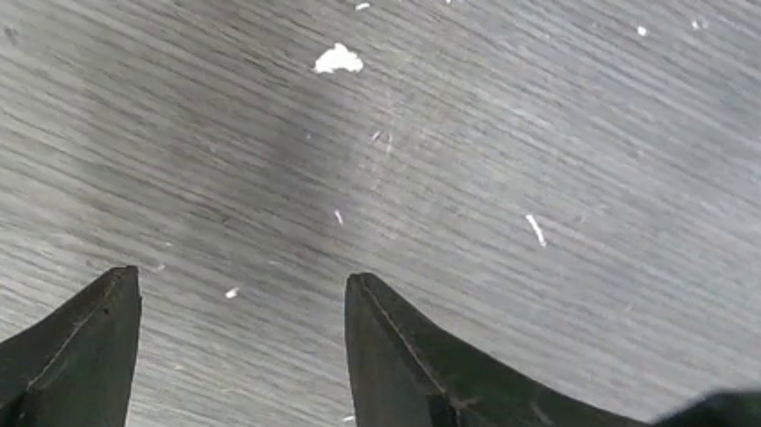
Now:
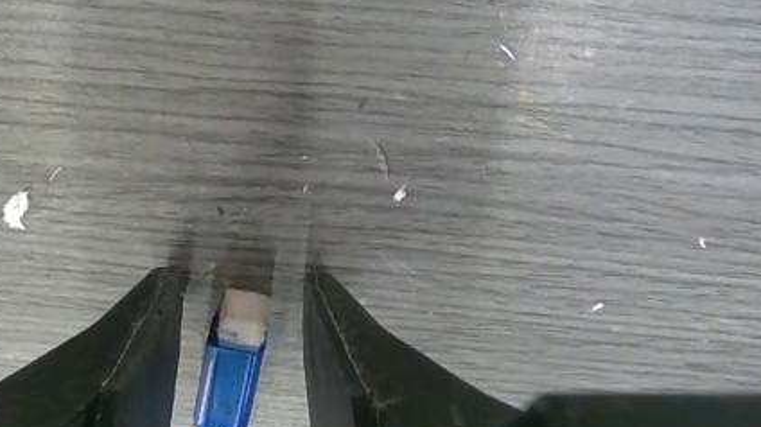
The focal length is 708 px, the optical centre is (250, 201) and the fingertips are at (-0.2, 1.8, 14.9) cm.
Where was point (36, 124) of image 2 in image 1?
out of view
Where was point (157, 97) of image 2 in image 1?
[69, 162]
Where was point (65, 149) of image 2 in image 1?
out of view
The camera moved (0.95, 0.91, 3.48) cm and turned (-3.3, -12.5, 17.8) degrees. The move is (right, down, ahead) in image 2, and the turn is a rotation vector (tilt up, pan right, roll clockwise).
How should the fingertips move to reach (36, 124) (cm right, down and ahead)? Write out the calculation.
Match in image 1: out of view, so can't triangulate
Estimated depth ≈ 14.0 cm
Right of the camera = (x − centre x) × depth / focal length = (36 − 250) × 14.0 / 708 = -4.2 cm
Down from the camera = (y − centre y) × depth / focal length = (124 − 201) × 14.0 / 708 = -1.5 cm
Offset = (right, down, depth) − fingertips = (-4.2, -1.5, 14.0) − (-0.2, 1.8, 14.9) = (-4.0, -3.3, -0.9) cm
Would closing now pinch that exact spot? no
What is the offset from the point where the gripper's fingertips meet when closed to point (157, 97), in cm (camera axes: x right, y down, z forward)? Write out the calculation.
Match in image 1: (69, 162)
Lens distortion: small
Without the rotation = (69, 162) rotated by (3.3, 12.5, -17.8) degrees = (215, 156)
Shift in y = 156 − 97 = 59 px
Pixels from centre = 156 − 201 = -45 px
Depth = (focal length × move down − pixels from centre × move ahead) / shift = (708 × 0.91 − (-45) × 3.48) / 59 = (644.28 − (-156.6)) / 59 = 800.88 / 59 = 13.6 cm
Right of the camera = (x − centre x) × depth / focal length = (157 − 250) × 13.6 / 708 = -1.8 cm
Down from the camera = (y − centre y) × depth / focal length = (97 − 201) × 13.6 / 708 = -2.0 cm
Offset = (right, down, depth) − fingertips = (-1.8, -2.0, 13.6) − (-0.2, 1.8, 14.9) = (-1.6, -3.8, -1.3) cm
Would closing now pinch that exact spot? no
